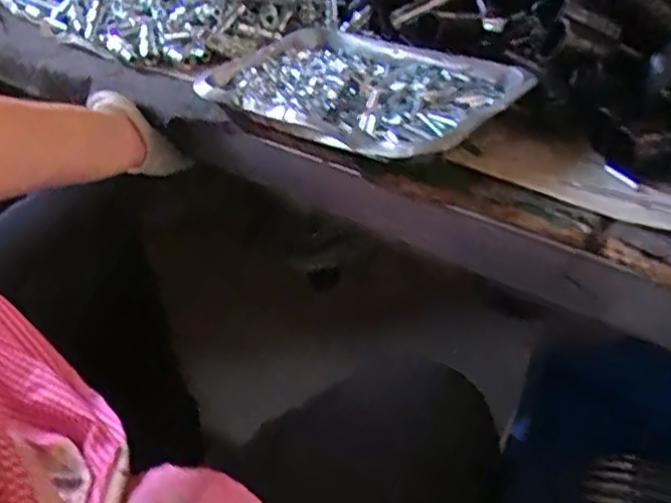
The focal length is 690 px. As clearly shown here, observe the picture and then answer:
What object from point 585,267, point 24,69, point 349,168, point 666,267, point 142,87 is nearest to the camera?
point 666,267

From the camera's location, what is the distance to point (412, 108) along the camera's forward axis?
0.556 meters

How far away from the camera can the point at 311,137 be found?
545 millimetres

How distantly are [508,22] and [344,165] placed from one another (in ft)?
0.853

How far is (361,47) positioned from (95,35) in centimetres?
32.5

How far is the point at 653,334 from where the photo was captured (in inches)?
16.71

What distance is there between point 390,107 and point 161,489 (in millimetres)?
333

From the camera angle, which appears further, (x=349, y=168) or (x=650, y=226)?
(x=349, y=168)

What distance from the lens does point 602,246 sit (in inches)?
16.94

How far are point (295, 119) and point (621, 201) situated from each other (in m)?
0.244

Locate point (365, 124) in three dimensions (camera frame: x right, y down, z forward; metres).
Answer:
(0.024, -0.099, 0.539)

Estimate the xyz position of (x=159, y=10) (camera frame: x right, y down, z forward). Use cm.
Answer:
(-19.4, -26.5, 76.0)

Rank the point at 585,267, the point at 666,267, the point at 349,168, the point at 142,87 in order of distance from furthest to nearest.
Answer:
the point at 142,87 → the point at 349,168 → the point at 585,267 → the point at 666,267

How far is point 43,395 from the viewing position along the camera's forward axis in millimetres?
504

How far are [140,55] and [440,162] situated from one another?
36.5 cm

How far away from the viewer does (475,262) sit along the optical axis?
496 mm

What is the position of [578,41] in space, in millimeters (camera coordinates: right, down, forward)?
(197, -170, 559)

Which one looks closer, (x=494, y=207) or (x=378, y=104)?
(x=494, y=207)

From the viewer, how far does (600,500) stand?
1.877 ft

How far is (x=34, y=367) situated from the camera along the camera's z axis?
51.4cm

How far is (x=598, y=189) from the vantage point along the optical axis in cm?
47.3

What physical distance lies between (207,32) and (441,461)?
51.2 cm
